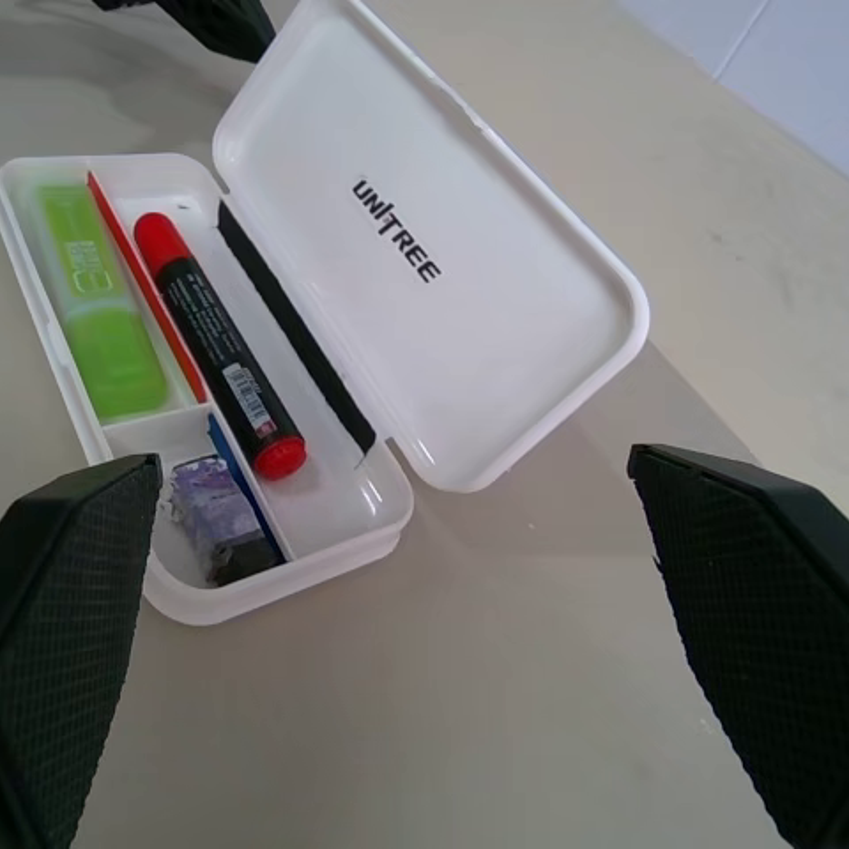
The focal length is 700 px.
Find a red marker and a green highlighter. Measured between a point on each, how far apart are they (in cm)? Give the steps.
Red marker: pixel (257, 416), depth ≈ 24.1 cm
Green highlighter: pixel (99, 319), depth ≈ 24.9 cm
Offset in the image plane ≈ 6.7 cm
Depth offset = 24.9 - 24.1 = 0.8 cm
Straight-line distance = √(offset in the image plane² + depth offset²) = √(6.7² + 0.8²) = 6.7 cm
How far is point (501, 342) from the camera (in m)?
0.240
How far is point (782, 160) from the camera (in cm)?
62.5
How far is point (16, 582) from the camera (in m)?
0.063
